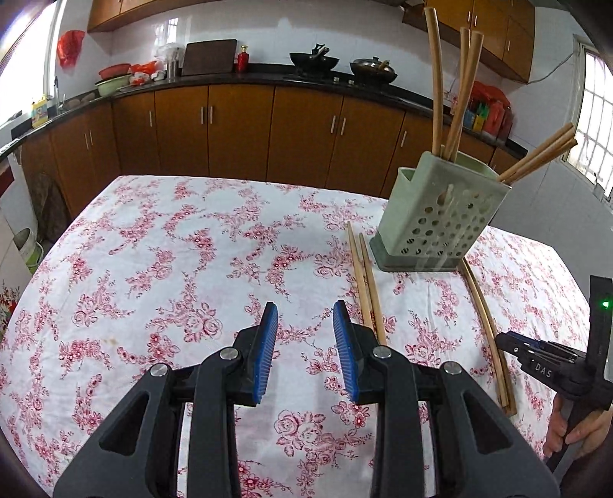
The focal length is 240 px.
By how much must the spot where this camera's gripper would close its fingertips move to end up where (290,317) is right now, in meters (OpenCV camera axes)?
(-0.013, 0.025, 0.069)

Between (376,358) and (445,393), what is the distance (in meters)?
0.03

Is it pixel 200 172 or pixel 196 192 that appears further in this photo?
pixel 200 172

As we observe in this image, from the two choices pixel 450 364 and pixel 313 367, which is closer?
pixel 450 364

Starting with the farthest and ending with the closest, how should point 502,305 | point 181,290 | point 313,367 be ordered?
1. point 502,305
2. point 181,290
3. point 313,367

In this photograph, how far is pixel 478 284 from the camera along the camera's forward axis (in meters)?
0.27

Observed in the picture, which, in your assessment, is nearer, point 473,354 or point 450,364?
point 450,364

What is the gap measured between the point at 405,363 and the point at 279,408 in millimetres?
115

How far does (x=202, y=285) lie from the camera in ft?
0.68

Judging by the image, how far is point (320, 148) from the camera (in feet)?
4.26

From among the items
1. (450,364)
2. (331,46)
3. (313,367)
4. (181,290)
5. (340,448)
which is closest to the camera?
(450,364)

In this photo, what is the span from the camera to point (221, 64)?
126.1 centimetres

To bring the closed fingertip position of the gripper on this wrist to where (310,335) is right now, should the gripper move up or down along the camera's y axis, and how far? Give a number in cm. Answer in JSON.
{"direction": "down", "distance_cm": 3.8}

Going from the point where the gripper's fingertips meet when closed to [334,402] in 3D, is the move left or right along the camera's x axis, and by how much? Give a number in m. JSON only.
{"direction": "right", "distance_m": 0.021}

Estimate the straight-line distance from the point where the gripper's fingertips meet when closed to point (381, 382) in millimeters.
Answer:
70

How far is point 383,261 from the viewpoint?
0.26 meters

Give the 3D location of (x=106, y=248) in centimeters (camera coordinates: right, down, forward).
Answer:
(-24.0, 0.0, 21.0)

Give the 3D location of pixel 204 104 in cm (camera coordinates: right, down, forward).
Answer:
(-58.0, -82.5, 107.3)

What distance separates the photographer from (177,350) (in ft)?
0.51

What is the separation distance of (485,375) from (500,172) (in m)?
1.89

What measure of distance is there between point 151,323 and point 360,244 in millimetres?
246

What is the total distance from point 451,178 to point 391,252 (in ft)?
0.34

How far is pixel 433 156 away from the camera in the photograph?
0.17 metres

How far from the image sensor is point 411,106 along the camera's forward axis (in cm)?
109.9

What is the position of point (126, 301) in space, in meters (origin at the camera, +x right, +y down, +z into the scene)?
(-0.171, 0.050, 0.173)

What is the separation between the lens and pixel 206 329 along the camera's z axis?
177mm

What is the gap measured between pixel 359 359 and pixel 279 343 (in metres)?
0.12
